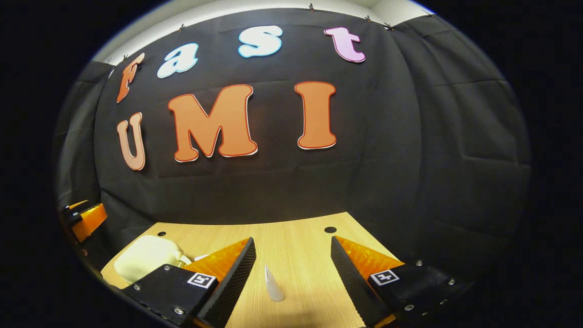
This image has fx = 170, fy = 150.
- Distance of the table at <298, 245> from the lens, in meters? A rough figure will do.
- 0.54 m.
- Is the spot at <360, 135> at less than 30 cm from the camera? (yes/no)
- No.
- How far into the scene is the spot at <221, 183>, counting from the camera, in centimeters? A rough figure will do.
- 64 cm.
